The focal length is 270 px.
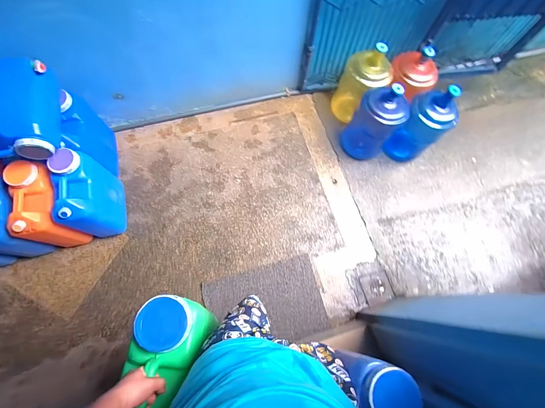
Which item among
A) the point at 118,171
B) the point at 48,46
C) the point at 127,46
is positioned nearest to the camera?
the point at 48,46

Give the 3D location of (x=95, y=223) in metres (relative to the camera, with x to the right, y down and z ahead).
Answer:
(-0.896, 0.100, 1.387)

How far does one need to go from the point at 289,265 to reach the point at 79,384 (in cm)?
116.3

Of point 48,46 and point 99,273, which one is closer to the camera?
point 48,46

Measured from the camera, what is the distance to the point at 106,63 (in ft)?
4.593

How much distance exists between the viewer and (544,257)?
1577 mm

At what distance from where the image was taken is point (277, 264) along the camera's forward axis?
4.890ft

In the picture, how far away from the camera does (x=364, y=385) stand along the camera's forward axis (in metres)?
0.628

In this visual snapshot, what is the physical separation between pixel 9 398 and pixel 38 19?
1677 millimetres

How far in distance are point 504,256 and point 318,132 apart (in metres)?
1.283

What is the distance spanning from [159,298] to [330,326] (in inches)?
40.68

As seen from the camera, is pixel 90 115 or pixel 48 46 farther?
pixel 90 115

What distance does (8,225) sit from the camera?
1130 mm

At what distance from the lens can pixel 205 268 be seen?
1481 mm

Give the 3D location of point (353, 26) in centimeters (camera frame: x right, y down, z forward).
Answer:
(42.3, -93.1, 143.3)

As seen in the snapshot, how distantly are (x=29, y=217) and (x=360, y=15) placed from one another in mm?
1780

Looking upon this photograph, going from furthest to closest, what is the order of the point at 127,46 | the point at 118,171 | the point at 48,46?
1. the point at 118,171
2. the point at 127,46
3. the point at 48,46

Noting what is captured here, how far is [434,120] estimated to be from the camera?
4.684 feet

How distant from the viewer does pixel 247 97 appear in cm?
175.7

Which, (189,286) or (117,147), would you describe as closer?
(189,286)

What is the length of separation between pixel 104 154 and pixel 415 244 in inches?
70.70

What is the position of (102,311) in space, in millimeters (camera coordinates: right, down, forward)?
(-867, 546, 1392)

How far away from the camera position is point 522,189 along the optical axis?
5.702ft
